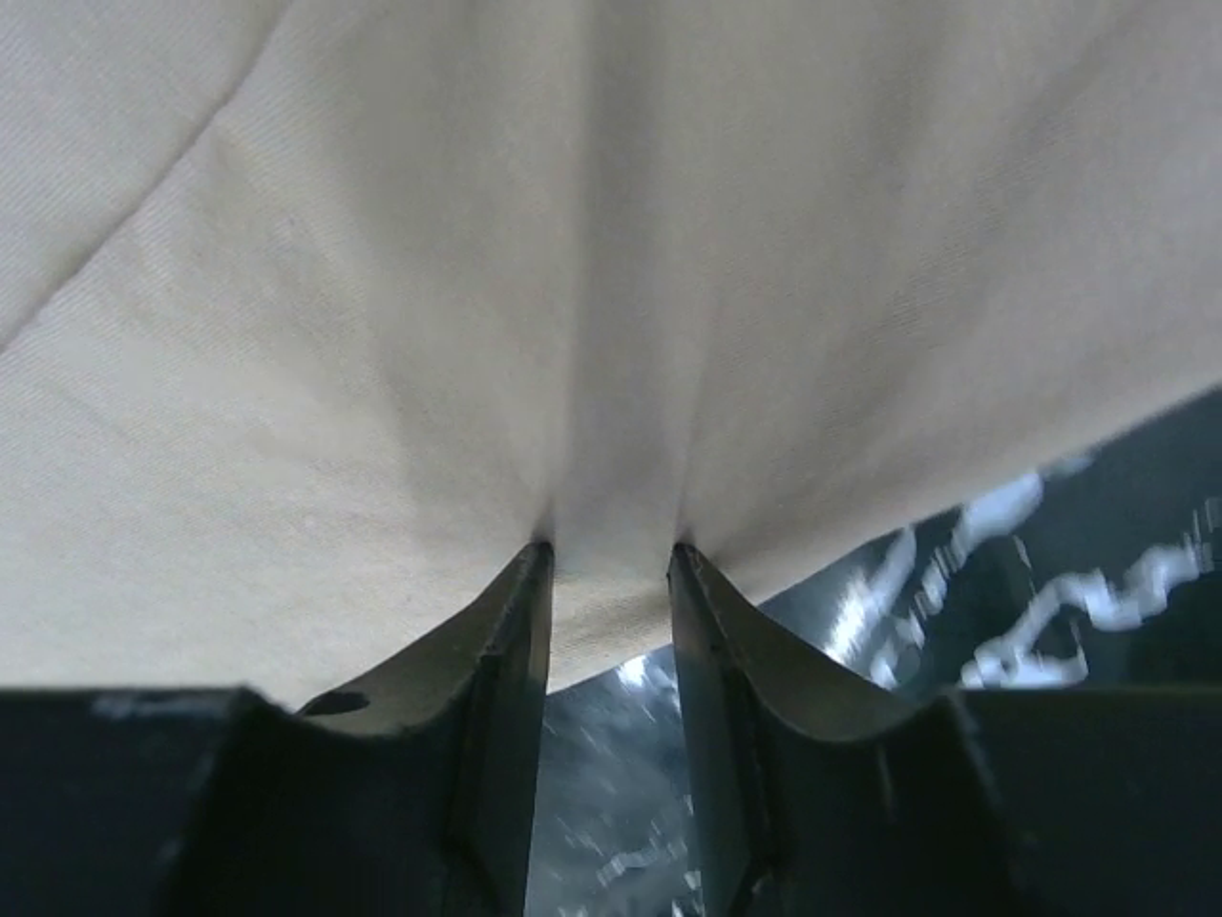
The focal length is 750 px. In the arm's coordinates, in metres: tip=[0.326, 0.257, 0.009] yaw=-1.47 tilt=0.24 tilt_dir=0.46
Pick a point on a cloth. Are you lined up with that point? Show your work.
Cloth: pixel (392, 291)
Going straight down, the gripper lands at: (611, 550)
Error right in the image ≈ -0.033 m
Error up in the image ≈ 0.057 m
Image right, in the arm's axes = (cos(yaw), sin(yaw)) = (cos(-1.47), sin(-1.47)) = (0.101, -0.995)
Image up, in the arm's axes = (-sin(yaw), cos(yaw)) = (0.995, 0.101)
Move = error right · image right + error up · image up = -0.033 · (0.101, -0.995) + 0.057 · (0.995, 0.101) = (0.053, 0.039) m
Target = tip + move = (0.326, 0.257) + (0.053, 0.039) = (0.379, 0.296) m
Length of the move = √(0.053² + 0.039²) = 0.066 m
Lined up (within 0.02 m)? 0.066 ≥ 0.02, so no
